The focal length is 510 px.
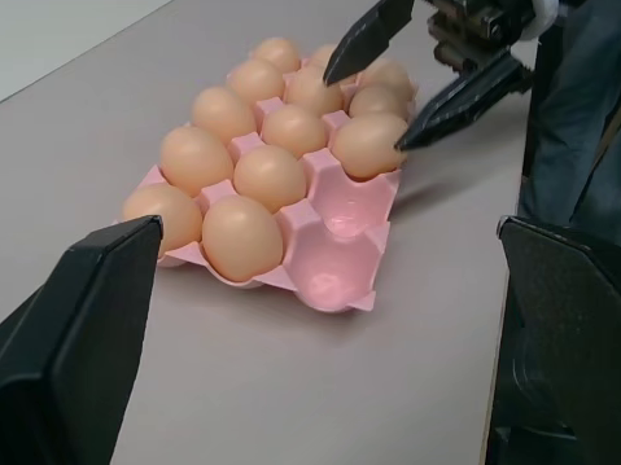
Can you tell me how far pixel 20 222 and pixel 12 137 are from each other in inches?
3.47

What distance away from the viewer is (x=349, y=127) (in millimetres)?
298

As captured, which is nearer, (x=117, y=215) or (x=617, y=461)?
(x=617, y=461)

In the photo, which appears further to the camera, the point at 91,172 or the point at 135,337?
the point at 91,172

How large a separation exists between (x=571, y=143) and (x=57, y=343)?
3.427 ft

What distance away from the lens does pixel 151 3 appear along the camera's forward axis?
1.701 feet

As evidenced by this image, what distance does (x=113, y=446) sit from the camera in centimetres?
7.6

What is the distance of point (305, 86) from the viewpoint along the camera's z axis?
334 millimetres

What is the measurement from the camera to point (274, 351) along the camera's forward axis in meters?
0.243

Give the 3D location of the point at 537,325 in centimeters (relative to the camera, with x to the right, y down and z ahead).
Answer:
(4.0, 1.6, 9.2)

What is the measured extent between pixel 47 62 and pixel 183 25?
0.138 meters

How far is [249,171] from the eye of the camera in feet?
0.875

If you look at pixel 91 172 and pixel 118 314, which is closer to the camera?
pixel 118 314

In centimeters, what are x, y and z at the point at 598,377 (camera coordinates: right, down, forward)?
(4.1, 2.1, 7.6)

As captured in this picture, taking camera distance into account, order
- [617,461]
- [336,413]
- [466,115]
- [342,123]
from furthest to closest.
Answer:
1. [342,123]
2. [466,115]
3. [336,413]
4. [617,461]

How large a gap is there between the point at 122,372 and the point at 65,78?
0.387m

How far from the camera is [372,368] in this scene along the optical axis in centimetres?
24.2

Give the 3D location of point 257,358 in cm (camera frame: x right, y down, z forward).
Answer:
(-2.5, 5.8, 23.9)

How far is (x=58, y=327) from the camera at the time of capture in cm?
6.3

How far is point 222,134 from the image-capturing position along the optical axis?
30.7 centimetres

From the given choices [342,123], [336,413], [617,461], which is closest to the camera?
[617,461]

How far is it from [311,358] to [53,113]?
26.6cm
